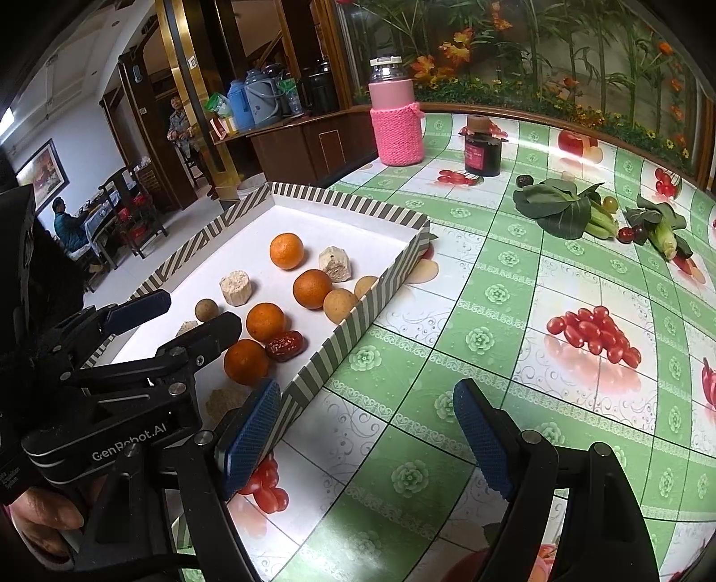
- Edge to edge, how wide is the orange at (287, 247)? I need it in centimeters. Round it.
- That'd be about 3cm.
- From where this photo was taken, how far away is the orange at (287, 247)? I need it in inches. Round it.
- Looks like 9in.
